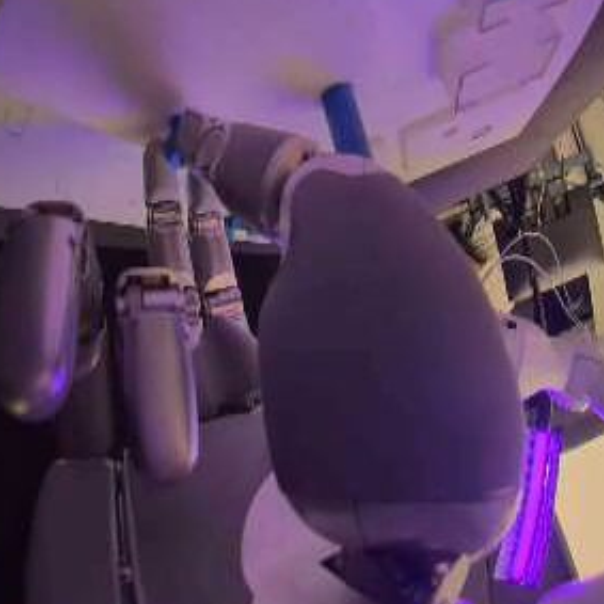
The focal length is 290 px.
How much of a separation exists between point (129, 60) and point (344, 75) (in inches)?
3.95

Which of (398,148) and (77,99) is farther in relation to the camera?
(398,148)

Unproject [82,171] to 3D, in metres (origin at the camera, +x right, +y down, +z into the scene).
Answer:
(-0.117, -0.052, 0.117)

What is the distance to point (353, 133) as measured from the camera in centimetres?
11.3

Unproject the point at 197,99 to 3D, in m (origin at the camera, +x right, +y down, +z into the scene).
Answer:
(-0.045, -0.070, 0.106)

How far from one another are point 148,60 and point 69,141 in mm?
55

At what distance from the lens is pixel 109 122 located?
0.094 m

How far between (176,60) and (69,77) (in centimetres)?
4.0

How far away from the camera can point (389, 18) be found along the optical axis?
95 mm

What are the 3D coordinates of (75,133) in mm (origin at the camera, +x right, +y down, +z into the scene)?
(-98, -56, 90)

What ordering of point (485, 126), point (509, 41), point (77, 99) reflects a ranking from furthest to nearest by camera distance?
point (485, 126)
point (509, 41)
point (77, 99)

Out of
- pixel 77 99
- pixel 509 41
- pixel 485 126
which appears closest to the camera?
pixel 77 99

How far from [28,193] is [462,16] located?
9.70 inches

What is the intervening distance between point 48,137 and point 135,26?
6.4 centimetres

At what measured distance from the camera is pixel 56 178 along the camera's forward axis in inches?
4.42

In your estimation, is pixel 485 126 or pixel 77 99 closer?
pixel 77 99

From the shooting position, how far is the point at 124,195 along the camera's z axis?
159mm

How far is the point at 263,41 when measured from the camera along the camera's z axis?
0.090m

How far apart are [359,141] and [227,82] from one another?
6.1 centimetres

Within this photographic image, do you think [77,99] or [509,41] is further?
[509,41]

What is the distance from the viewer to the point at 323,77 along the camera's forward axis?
0.397ft

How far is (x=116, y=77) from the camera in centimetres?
7.5

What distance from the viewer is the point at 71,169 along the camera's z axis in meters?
0.112
